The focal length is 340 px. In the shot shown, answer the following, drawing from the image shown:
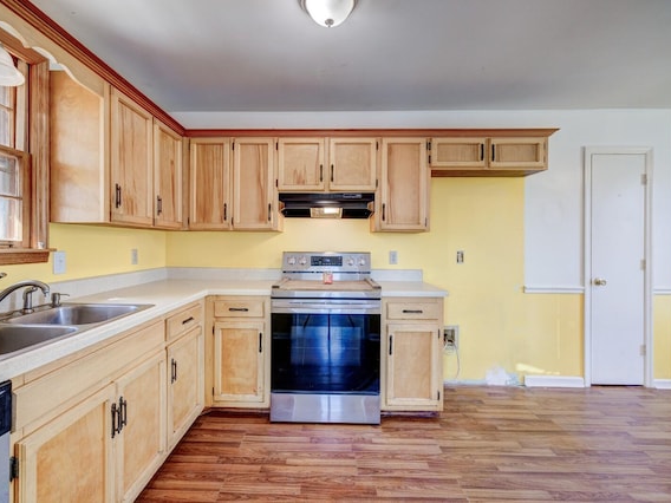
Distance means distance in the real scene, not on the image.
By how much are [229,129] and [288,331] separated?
1756 mm

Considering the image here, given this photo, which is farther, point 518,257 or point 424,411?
point 518,257

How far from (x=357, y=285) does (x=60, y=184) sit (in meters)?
1.99

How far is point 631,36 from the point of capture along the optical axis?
2008 millimetres

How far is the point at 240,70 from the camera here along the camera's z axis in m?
2.31

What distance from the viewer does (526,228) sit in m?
3.06

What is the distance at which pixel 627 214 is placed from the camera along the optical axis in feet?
10.1

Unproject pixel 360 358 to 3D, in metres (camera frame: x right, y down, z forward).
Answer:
(0.18, 0.76, 2.40)

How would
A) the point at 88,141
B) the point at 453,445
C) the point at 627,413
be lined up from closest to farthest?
the point at 88,141, the point at 453,445, the point at 627,413

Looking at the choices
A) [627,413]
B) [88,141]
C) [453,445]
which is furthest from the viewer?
[627,413]

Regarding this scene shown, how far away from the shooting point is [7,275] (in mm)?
1555

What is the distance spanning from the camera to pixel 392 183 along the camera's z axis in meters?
2.73

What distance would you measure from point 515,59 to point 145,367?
285 centimetres

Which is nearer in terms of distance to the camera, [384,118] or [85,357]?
[85,357]

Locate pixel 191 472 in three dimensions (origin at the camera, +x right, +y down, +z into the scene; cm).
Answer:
(-80, 124, 186)

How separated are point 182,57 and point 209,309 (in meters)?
1.71

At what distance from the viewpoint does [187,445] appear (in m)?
2.10

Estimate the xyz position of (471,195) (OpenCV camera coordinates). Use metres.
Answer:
(1.22, -0.51, 3.07)

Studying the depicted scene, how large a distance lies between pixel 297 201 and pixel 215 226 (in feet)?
2.30

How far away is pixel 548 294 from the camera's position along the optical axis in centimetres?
306

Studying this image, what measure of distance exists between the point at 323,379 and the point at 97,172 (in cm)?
189

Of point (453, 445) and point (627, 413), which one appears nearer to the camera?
point (453, 445)

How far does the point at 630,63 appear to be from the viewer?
231 cm
